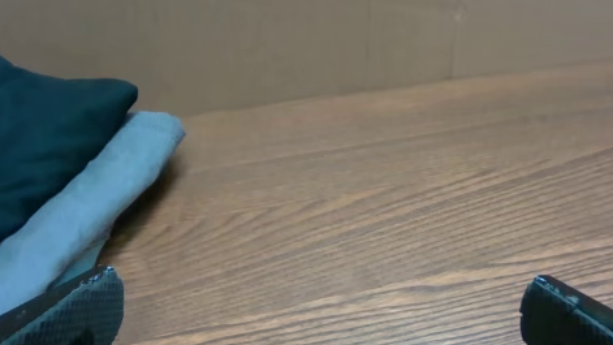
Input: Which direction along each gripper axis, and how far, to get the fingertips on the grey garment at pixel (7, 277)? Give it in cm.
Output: Move the gripper 20 cm left, 12 cm down and 13 cm forward.
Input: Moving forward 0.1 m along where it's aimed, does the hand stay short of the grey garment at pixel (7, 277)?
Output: yes
